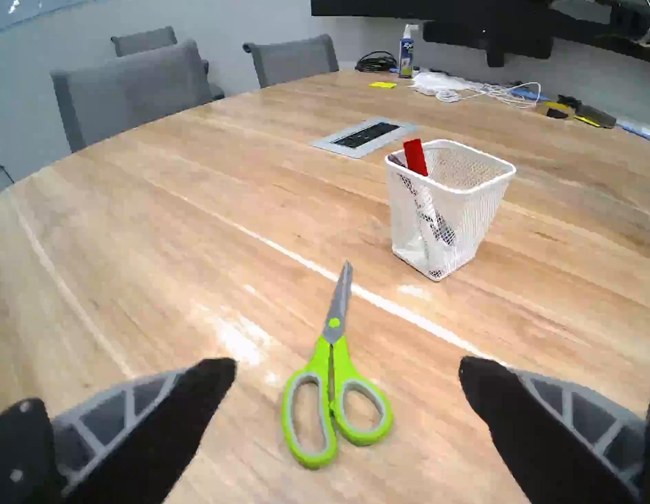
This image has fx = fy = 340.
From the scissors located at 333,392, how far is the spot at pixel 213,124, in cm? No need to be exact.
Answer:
75 cm
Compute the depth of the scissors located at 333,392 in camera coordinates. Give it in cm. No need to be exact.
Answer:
24 cm
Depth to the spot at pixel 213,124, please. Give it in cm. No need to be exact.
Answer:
80 cm
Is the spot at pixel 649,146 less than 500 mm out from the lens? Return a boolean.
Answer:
False
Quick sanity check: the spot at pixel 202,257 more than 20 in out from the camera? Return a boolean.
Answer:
False
